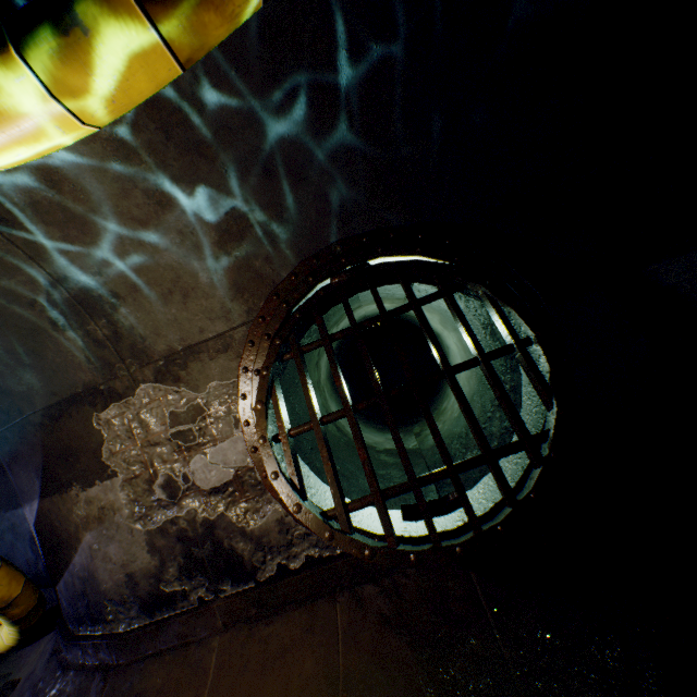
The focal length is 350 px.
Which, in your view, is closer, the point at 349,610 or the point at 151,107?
the point at 151,107

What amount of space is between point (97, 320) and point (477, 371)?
4834 mm

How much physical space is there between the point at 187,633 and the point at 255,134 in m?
4.73

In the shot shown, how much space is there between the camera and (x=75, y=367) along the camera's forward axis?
359 centimetres

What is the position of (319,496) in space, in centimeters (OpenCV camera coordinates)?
(-28, 145, 343)

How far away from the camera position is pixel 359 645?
9.48 ft

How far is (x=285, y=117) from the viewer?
106 inches

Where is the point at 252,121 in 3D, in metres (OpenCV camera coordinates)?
(-0.74, -1.74, 2.67)

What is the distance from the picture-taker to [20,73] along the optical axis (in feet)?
4.48

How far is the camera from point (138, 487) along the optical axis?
12.2 ft

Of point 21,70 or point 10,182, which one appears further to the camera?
point 10,182

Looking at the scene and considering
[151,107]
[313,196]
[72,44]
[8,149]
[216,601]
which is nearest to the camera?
[72,44]

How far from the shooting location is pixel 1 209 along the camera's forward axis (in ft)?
8.84

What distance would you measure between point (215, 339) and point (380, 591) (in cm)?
287

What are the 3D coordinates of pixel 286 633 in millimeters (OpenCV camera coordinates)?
(-563, 2606, 3189)

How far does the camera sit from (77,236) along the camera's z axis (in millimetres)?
2971

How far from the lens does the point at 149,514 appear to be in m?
3.70

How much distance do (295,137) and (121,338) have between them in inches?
100

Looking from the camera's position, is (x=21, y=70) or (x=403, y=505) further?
(x=403, y=505)

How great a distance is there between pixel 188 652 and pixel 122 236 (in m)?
3.96

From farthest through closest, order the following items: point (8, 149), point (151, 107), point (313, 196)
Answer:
point (313, 196)
point (151, 107)
point (8, 149)

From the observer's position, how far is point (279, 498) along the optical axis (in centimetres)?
329

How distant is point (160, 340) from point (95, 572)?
265 centimetres
